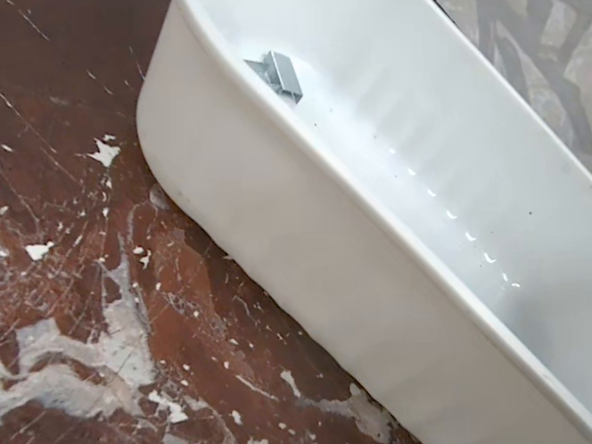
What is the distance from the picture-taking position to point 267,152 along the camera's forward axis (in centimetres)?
17.9

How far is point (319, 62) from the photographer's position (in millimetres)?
315

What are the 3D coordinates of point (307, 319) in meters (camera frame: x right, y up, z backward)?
(0.004, -0.033, -0.211)

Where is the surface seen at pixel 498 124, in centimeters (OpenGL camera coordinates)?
(9.9, 4.2, -30.2)

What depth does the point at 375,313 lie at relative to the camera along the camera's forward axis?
0.192 metres

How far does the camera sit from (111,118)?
23.0 cm

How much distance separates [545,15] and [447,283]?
1.586 feet

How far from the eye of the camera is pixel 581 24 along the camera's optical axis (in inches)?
22.15

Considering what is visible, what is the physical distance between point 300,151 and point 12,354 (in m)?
0.093

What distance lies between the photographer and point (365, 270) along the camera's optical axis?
184mm

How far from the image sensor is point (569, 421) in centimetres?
17.2

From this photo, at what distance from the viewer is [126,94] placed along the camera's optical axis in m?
0.242

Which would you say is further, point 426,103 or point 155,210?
point 426,103

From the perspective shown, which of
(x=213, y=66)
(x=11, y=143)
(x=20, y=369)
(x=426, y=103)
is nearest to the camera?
(x=20, y=369)

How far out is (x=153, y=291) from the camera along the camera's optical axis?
0.194 meters

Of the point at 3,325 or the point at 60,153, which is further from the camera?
the point at 60,153

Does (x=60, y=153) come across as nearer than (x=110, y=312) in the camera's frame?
No

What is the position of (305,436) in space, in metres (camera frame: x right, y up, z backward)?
(0.003, -0.068, -0.194)

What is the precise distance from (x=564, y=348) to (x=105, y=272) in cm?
22.9

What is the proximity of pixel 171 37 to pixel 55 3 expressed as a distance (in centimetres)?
8.8

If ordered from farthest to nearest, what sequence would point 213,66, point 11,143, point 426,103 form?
point 426,103, point 11,143, point 213,66

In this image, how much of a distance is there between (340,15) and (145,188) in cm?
13.8
